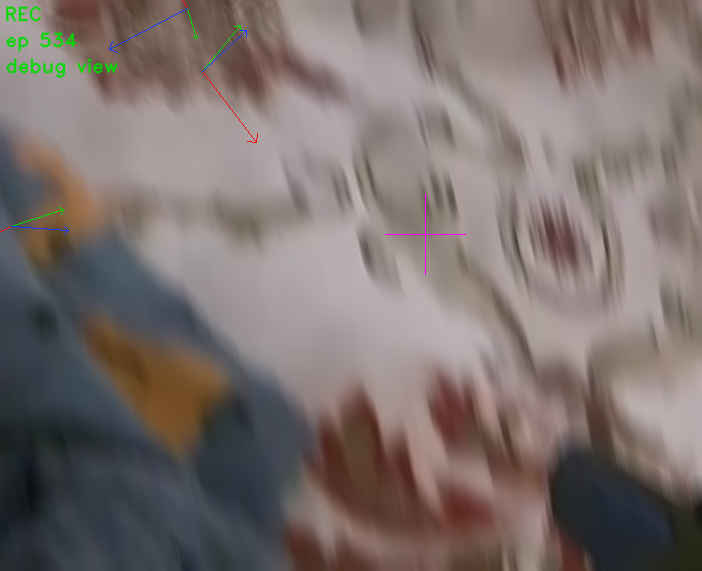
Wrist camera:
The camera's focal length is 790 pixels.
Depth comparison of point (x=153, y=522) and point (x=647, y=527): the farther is point (x=153, y=522).
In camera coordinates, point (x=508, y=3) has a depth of 45.9 centimeters.
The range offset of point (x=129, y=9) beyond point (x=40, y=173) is 14.4 centimeters.
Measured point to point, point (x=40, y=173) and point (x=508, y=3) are 33.9 centimeters apart.
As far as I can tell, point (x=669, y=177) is 43.4 centimeters from the camera.
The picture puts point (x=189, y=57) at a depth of 33.2 centimeters.
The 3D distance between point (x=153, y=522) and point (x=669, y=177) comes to 38.5 centimeters.
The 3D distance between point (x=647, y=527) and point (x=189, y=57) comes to 29.0 centimeters.
